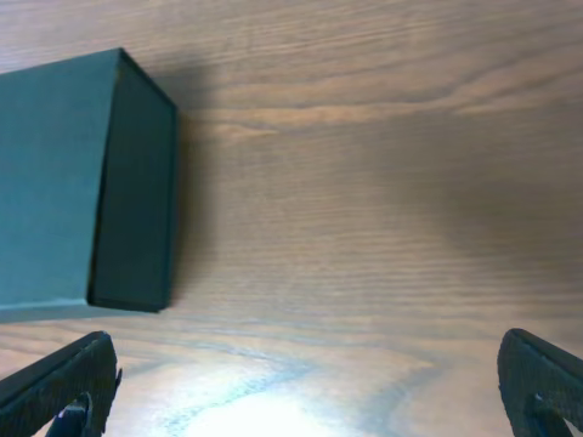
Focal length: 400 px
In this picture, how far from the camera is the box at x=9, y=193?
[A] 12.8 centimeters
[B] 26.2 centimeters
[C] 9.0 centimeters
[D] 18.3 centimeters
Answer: [B]
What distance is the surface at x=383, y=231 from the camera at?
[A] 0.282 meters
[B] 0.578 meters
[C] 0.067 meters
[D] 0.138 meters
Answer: [A]
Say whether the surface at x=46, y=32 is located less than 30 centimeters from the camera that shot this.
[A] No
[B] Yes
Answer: [A]
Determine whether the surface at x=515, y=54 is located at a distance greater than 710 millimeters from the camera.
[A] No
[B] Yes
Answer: [A]
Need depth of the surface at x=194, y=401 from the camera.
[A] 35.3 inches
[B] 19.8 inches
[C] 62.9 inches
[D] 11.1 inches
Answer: [D]
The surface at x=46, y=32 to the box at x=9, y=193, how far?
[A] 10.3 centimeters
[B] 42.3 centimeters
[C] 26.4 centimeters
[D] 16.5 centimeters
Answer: [C]
